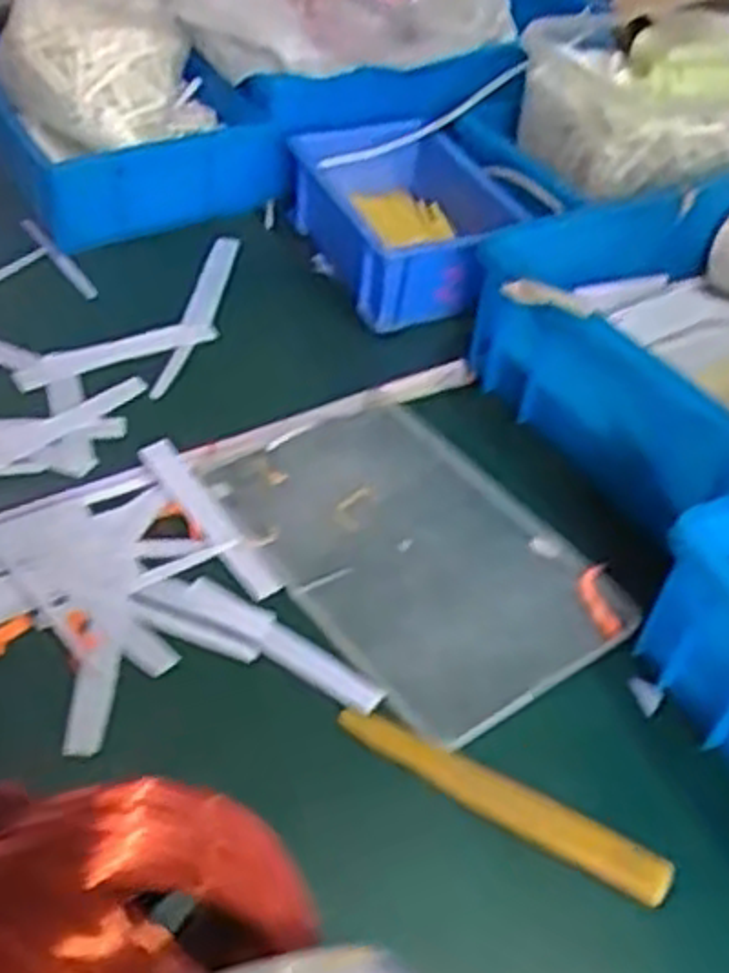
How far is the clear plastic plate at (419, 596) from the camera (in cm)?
50.0
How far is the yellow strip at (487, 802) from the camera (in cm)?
41.3
